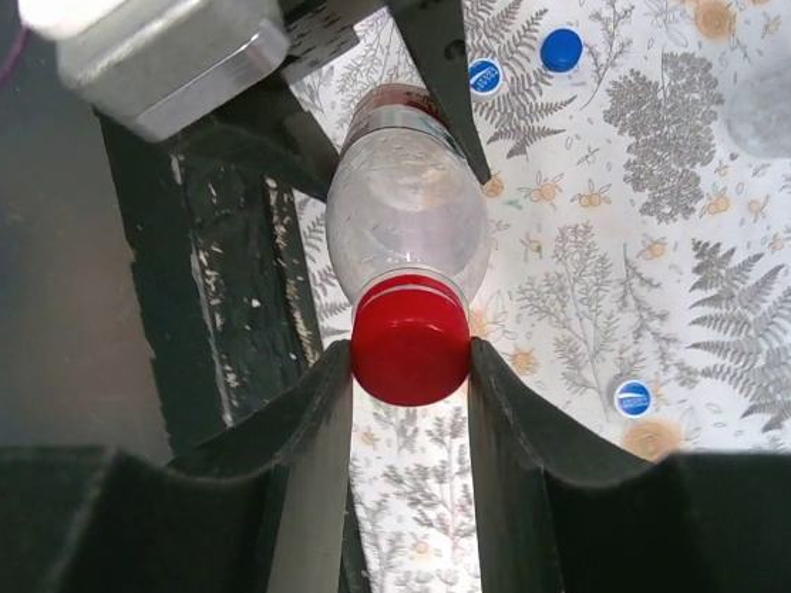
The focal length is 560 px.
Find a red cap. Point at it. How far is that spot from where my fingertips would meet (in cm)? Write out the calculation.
Where the fingertips would meet: pixel (413, 351), depth ≈ 14.9 cm
Red cap: pixel (410, 336), depth ≈ 13.5 cm
Ahead = object depth - fingertip depth = 13.5 - 14.9 = -1.4 cm
Right of the fingertips ≈ -0.1 cm
Down from the fingertips ≈ -0.5 cm
Straight-line distance = √(ahead² + right² + down²) = √((-1.4)² + (-0.1)² + (-0.5)²) = 1.5 cm
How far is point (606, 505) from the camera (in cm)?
4.5
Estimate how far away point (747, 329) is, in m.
0.42
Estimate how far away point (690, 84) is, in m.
0.43
